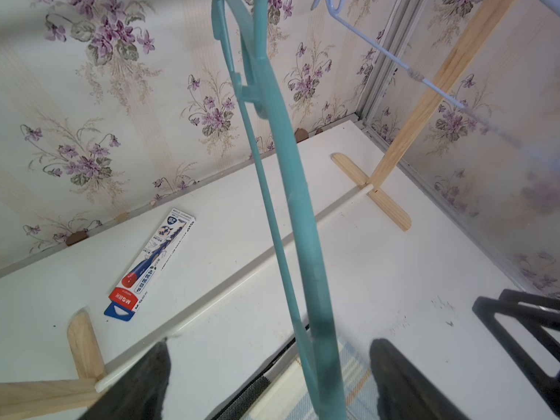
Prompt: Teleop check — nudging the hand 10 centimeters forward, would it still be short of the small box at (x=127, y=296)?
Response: Yes.

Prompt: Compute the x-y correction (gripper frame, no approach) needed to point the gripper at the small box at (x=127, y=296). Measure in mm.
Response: Left: 239 millimeters, down: 211 millimeters.

